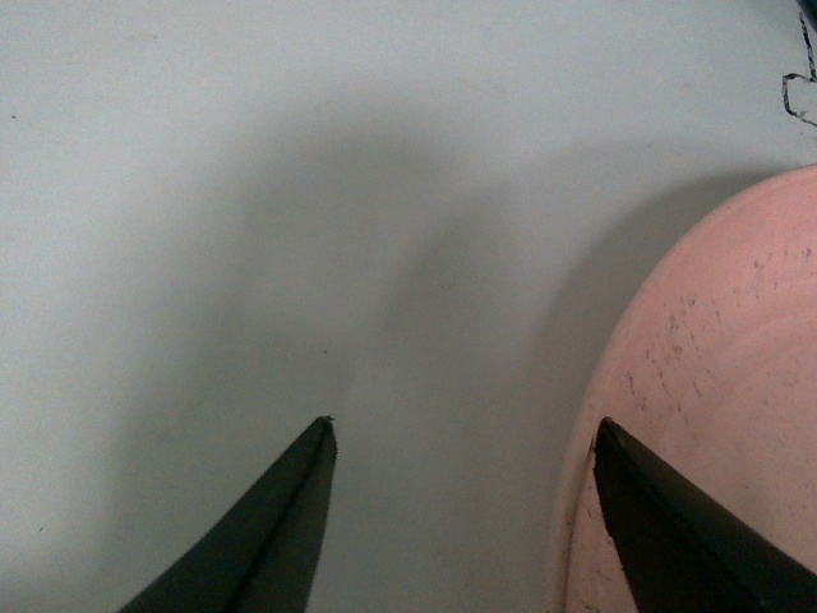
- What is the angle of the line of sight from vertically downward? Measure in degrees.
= 23
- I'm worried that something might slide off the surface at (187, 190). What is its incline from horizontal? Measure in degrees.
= 0
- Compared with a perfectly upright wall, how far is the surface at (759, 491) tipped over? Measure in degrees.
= 86
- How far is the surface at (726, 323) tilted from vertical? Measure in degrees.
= 65
